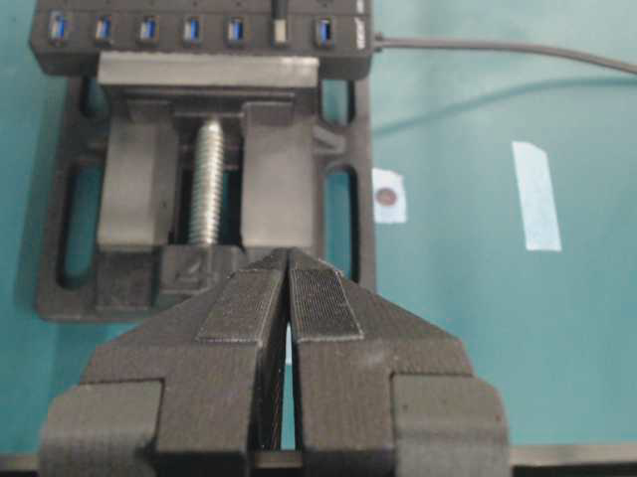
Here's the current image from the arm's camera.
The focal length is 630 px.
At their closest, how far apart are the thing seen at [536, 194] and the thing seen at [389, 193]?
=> around 6 centimetres
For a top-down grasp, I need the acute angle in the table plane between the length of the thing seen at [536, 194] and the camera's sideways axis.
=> around 89°
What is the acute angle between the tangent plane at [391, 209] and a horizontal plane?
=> around 1°
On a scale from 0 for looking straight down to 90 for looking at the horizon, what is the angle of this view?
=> around 21°
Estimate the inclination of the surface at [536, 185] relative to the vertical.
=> around 90°
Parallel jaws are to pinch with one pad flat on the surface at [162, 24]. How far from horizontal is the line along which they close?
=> around 88°
